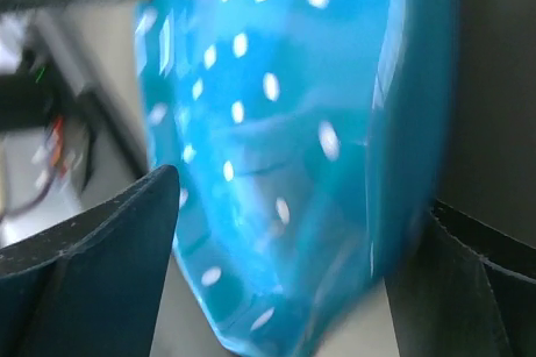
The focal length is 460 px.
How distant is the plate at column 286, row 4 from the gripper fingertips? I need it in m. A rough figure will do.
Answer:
0.06 metres
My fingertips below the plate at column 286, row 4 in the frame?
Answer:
yes
